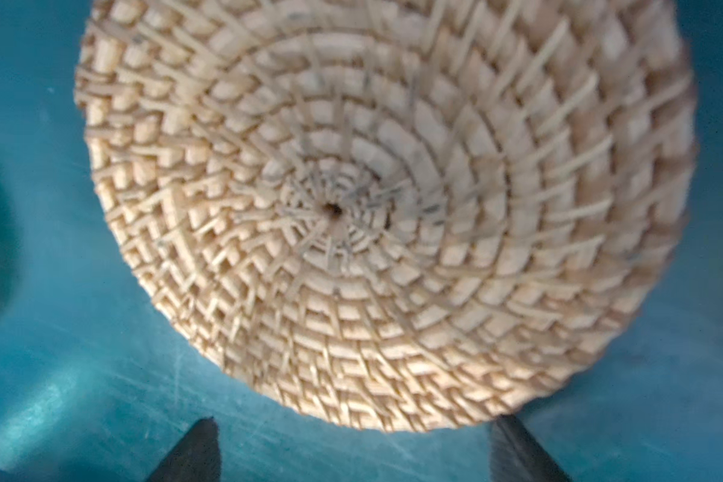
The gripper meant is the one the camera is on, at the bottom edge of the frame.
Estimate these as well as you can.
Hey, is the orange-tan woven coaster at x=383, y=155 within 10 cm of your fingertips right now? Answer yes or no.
yes
